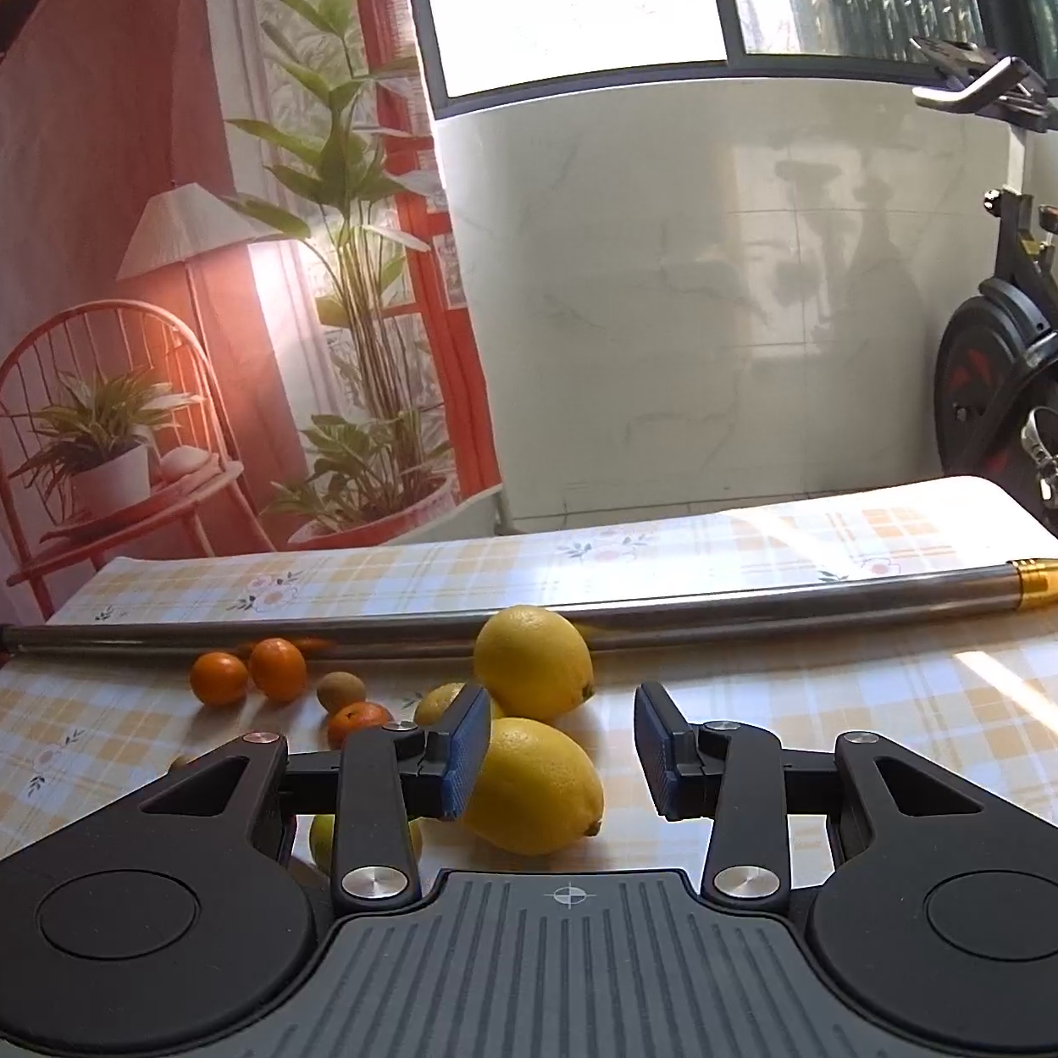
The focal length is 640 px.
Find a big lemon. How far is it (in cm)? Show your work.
Pixel: (532, 661)
Endpoints: (497, 612), (566, 711)
Size in pixels = √((566 − 497)² + (711 − 612)²) = 121 px
Physical size ≈ 5.9 cm
Distance from the camera = focal length × physical size ÷ size in pixels = 640 × 5.9 ÷ 121 = 31.2 cm
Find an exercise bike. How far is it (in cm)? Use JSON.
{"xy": [1036, 383], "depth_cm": 78.4}
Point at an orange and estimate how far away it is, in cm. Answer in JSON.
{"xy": [278, 666], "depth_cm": 34.7}
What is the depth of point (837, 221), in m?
1.146
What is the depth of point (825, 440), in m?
1.408
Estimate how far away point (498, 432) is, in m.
1.441
